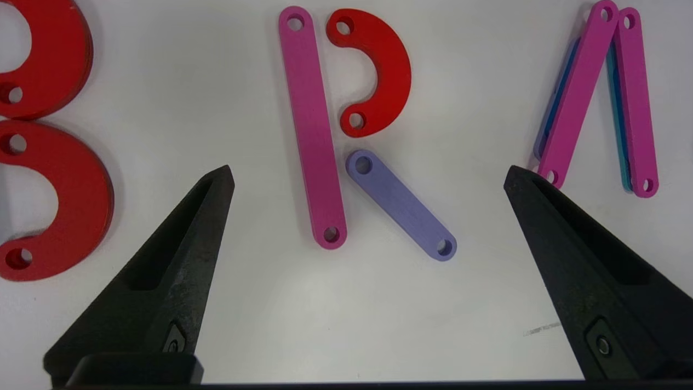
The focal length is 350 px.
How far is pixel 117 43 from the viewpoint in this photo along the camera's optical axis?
0.541ft

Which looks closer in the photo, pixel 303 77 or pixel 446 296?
pixel 303 77

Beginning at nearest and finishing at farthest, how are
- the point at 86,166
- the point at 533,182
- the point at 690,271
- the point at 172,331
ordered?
1. the point at 172,331
2. the point at 533,182
3. the point at 86,166
4. the point at 690,271

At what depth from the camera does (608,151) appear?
248 millimetres

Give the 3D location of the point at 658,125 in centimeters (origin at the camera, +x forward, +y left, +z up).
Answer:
(25.9, -23.0, 5.1)

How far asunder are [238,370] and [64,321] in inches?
3.39

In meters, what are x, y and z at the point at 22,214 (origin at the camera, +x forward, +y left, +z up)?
(0.158, 0.147, -0.009)

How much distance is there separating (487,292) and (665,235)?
0.159m

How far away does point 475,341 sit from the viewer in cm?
22.8

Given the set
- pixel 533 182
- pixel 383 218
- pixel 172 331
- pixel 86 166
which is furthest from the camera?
pixel 383 218

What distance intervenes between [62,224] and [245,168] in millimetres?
85

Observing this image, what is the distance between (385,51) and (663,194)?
0.241 metres

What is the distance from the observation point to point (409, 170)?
20.8 cm

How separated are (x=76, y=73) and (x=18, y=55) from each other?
1.01 inches

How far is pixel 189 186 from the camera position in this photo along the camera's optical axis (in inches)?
6.96

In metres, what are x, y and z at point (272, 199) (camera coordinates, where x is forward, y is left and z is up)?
(0.188, 0.039, -0.002)

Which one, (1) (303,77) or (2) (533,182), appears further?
(1) (303,77)

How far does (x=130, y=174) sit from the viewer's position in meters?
0.169

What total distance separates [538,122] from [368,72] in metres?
0.120

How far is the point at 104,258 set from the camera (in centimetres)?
16.9

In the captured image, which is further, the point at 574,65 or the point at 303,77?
the point at 574,65

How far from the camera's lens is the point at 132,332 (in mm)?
65

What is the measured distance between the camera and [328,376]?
20.3 cm
